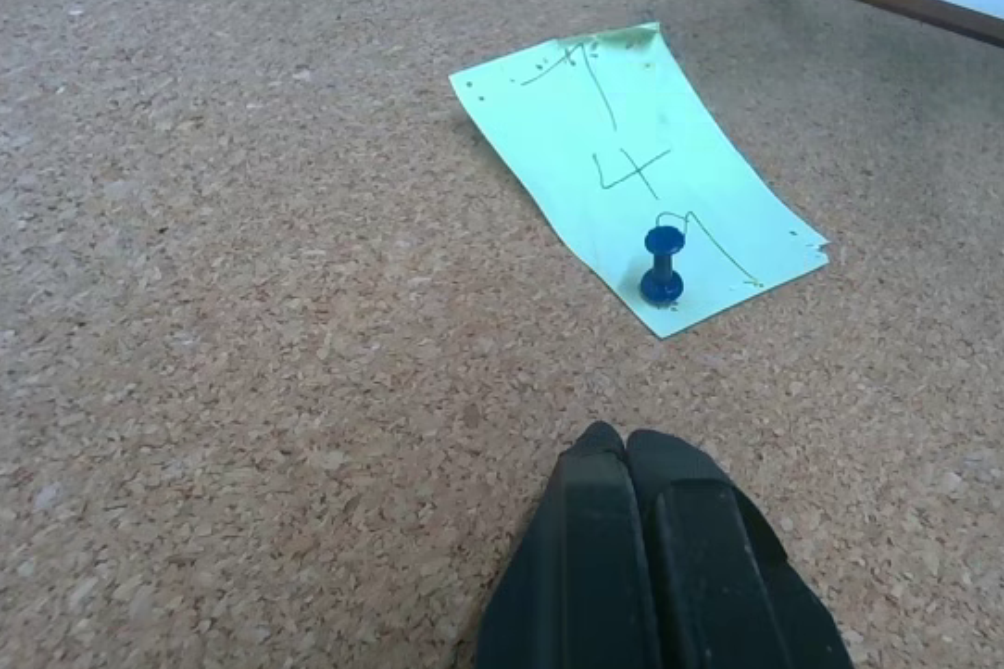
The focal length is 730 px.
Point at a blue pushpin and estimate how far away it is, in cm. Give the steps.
Location: (664, 241)
Endpoints: (660, 305), (663, 227)
Span in the image = sqrt((663 - 660)^2 + (305 - 227)^2) = 78 px
Actual span ≈ 1.4 cm
Distance = focal length * actual span / span in the image = 730 * 1.4 / 78 = 13.1 cm
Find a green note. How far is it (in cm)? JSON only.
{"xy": [597, 121], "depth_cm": 16.6}
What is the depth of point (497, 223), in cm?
14.2
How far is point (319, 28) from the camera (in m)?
0.183
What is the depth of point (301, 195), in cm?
13.9
